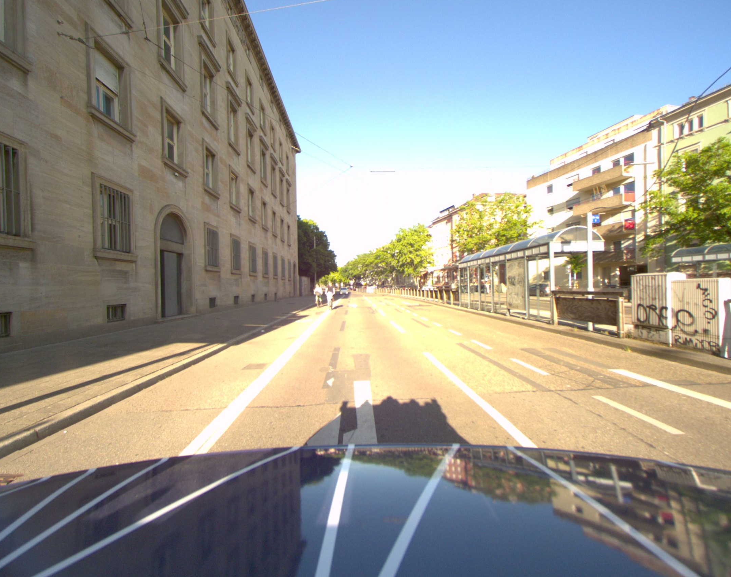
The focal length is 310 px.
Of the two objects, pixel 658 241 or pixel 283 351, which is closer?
pixel 283 351

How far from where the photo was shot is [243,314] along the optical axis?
1696 centimetres

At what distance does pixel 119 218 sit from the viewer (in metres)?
9.76

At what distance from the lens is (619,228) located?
1237 inches

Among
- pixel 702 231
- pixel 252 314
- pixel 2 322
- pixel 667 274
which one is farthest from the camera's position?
pixel 667 274

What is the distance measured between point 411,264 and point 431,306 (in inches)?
1968

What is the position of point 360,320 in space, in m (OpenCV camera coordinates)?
(-0.32, 1.50, 14.63)

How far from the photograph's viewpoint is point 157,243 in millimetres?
11411

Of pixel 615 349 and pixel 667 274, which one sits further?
pixel 667 274

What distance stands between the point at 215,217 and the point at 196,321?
6.10 metres

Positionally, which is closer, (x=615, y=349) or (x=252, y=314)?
(x=615, y=349)

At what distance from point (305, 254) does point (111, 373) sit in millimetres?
47028

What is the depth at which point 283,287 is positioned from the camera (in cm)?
3216

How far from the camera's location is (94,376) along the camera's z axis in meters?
5.45

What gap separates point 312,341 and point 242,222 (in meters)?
14.3

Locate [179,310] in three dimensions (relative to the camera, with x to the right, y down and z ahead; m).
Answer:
(-8.42, 1.00, 13.50)

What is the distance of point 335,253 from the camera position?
6169 cm

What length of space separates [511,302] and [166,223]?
14.2 meters

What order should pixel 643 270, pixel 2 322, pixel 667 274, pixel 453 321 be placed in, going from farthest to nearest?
1. pixel 643 270
2. pixel 667 274
3. pixel 453 321
4. pixel 2 322

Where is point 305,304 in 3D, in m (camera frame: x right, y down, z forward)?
(-5.21, 1.36, 26.11)

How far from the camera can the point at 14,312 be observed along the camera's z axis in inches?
253

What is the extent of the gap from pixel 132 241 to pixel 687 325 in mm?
14601

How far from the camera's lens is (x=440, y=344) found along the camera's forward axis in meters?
8.48
